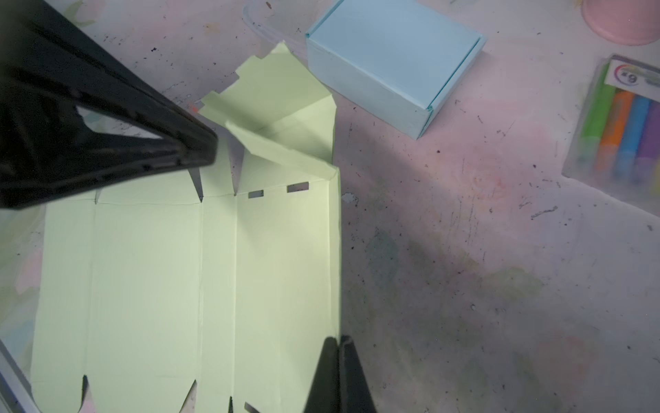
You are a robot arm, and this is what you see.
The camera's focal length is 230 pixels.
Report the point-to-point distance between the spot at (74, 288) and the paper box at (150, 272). around 7.8 centimeters
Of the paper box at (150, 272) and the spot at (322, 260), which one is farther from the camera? the paper box at (150, 272)
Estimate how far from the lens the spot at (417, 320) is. around 20.6 centimeters
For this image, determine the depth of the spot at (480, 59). around 27.5 centimeters
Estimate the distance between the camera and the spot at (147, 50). around 30.8 centimeters
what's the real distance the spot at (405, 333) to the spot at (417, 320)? around 1.4 centimeters
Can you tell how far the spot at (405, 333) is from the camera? around 20.4 centimeters
